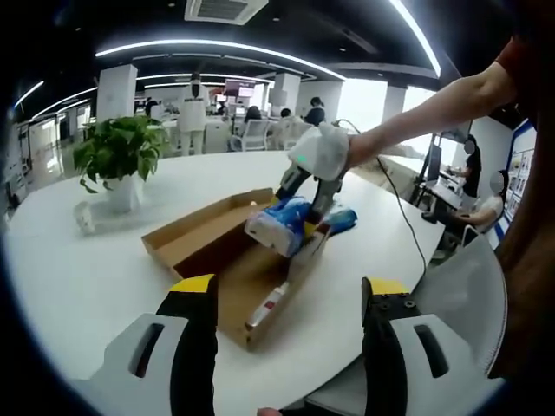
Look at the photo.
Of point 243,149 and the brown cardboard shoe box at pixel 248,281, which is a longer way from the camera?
Point 243,149.
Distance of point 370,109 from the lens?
Roughly 15.3 feet.
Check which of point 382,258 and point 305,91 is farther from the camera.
Point 305,91.
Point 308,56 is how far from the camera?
Roughly 13.5 feet.
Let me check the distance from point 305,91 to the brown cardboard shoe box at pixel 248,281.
Roughly 24.5 feet.
